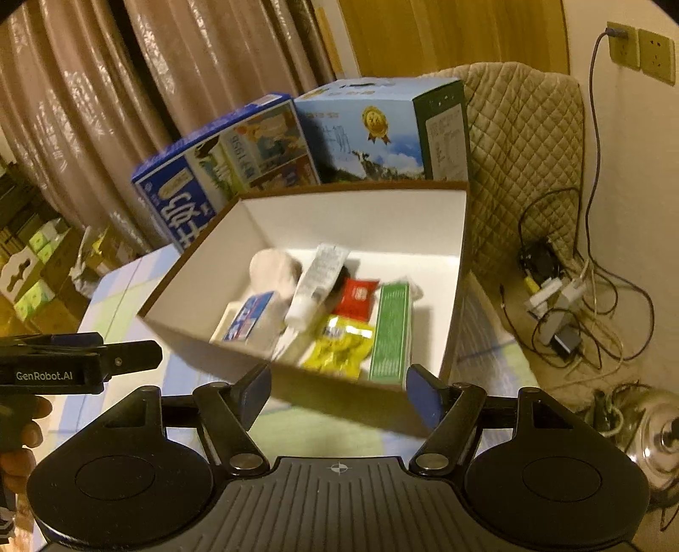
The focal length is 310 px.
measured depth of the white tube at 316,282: 38.7 centimeters
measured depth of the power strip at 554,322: 54.3 centimeters
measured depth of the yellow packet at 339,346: 35.2 centimeters
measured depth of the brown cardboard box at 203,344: 27.4 centimeters
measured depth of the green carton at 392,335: 29.1 centimeters
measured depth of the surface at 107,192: 136.2 centimeters
